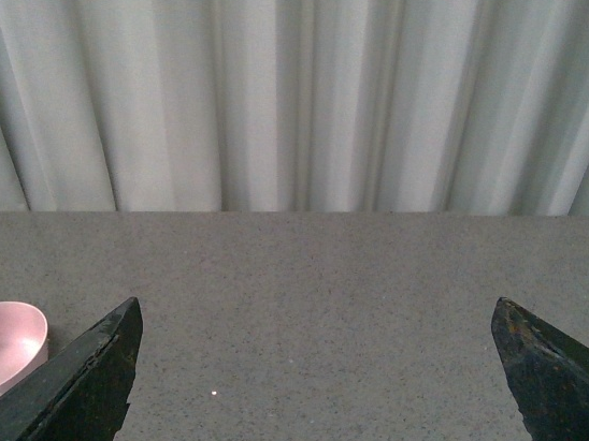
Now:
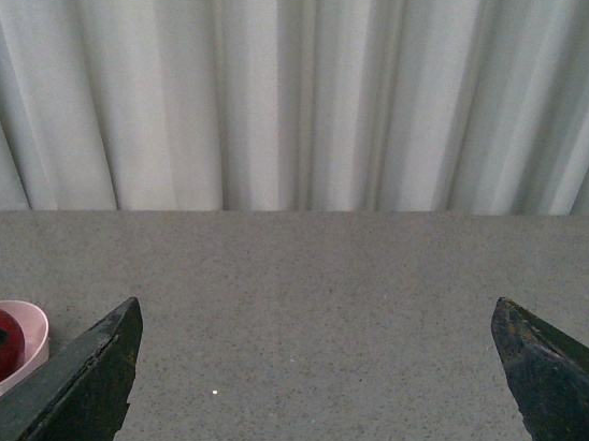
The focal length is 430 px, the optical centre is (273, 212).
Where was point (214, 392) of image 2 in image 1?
[213, 392]
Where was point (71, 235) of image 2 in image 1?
[70, 236]
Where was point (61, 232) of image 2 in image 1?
[60, 233]
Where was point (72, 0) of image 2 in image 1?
[71, 2]
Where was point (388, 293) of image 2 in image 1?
[387, 293]
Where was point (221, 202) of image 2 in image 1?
[220, 203]
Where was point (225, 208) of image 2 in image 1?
[224, 209]
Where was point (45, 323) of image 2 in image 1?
[44, 324]
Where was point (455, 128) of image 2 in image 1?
[453, 128]
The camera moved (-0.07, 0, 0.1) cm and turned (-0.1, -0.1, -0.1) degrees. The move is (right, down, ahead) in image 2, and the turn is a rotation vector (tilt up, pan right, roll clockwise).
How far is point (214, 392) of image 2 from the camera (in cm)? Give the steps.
Match in image 1: (213, 392)
Lens distortion: small
Corrected for the turn = (213, 392) rotated by (0.1, 0.1, 0.1) degrees = (213, 391)
Parallax in x = 213 − 214 = -1 px, too small to triangulate
Depth by eye ≈ 40.6 cm
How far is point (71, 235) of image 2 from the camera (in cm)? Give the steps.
Match in image 1: (70, 236)
Lens distortion: small
Corrected for the turn = (70, 236) rotated by (0.1, 0.1, 0.1) degrees = (71, 235)
Parallax in x = 71 − 71 = 0 px, too small to triangulate
Depth by eye ≈ 64.2 cm
